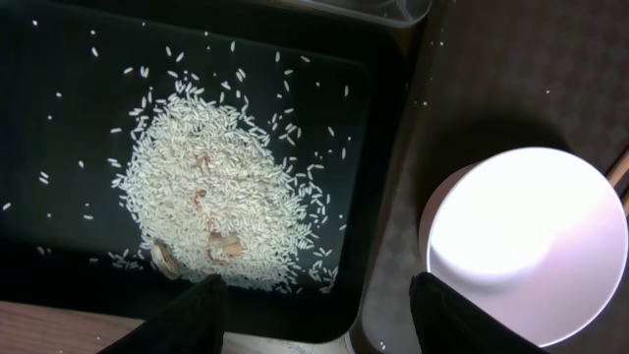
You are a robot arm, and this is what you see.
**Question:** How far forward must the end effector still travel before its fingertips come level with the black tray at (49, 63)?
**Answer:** roughly 14.4 cm

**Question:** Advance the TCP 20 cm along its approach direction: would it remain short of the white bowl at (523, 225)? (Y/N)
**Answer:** N

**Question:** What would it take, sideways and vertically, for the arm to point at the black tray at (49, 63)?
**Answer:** left: 17.2 cm; up: 4.9 cm

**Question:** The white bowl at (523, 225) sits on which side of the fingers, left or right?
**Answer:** right

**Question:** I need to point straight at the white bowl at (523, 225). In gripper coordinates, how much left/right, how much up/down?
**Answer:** right: 14.8 cm; down: 5.8 cm

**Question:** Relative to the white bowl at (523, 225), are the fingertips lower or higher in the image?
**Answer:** lower

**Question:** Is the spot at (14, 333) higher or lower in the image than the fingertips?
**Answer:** lower

